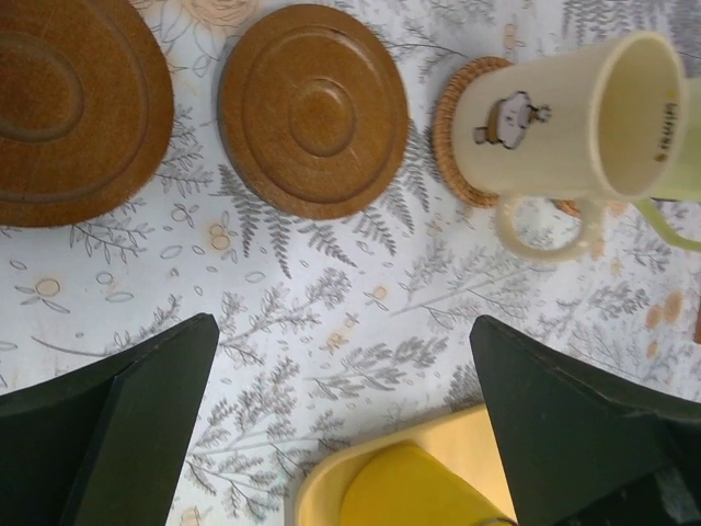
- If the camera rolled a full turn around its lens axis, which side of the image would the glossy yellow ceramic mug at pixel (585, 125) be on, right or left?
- right
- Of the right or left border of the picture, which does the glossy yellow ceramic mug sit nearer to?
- right
